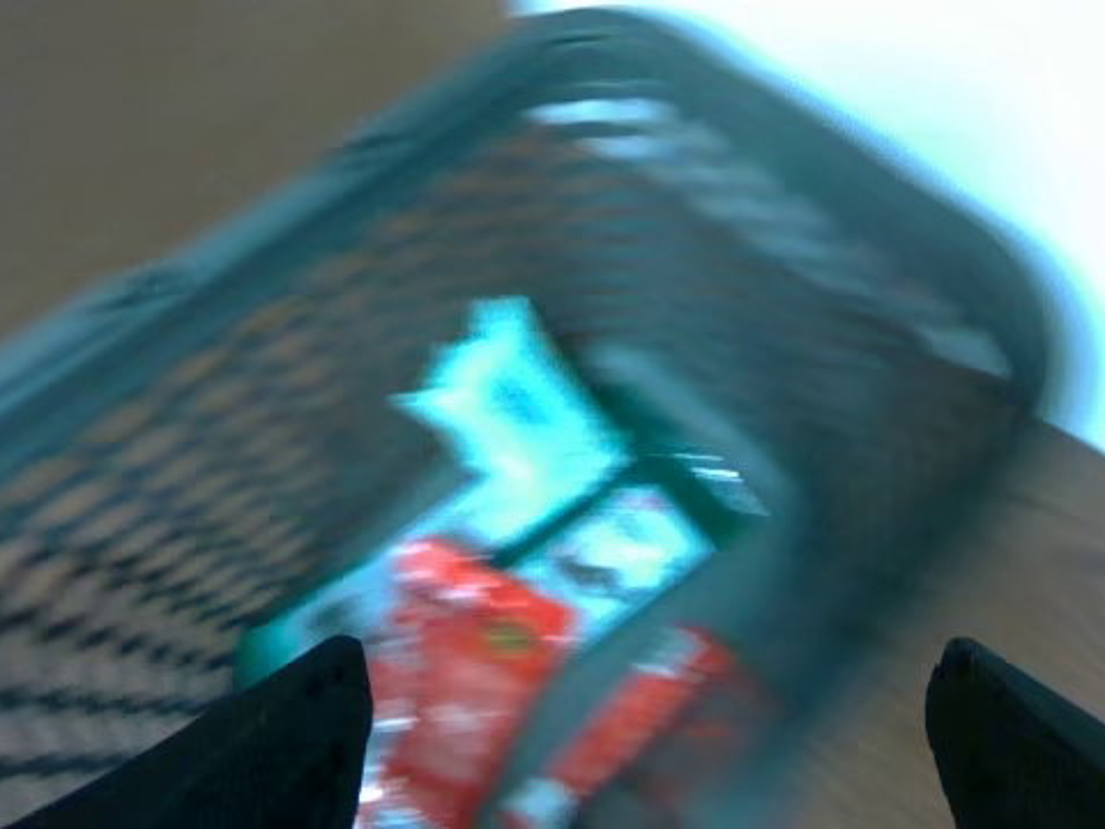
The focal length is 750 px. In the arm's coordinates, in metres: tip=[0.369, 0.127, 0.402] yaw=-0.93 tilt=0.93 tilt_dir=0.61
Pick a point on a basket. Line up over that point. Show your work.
Basket: at (169, 452)
Going straight down, the gripper lands at: (606, 771)
Offset right in the picture ≈ -0.201 m
Offset up in the picture ≈ 0.121 m
Picture right, in the arm's axes = (cos(yaw), sin(yaw)) = (cos(-0.93), sin(-0.93)) = (0.598, -0.802)
Picture up, in the arm's axes = (-sin(yaw), cos(yaw)) = (0.802, 0.598)
Move = offset right × picture right + offset up × picture up = -0.201 × (0.598, -0.802) + 0.121 × (0.802, 0.598) = (-0.023, 0.234) m
New position = tip + move = (0.369, 0.127) + (-0.023, 0.234) = (0.346, 0.361) m
Distance to move = √((-0.023)² + 0.234²) = 0.235 m
Lined up before moving (within 0.02 m)? 0.235 ≥ 0.02, so no
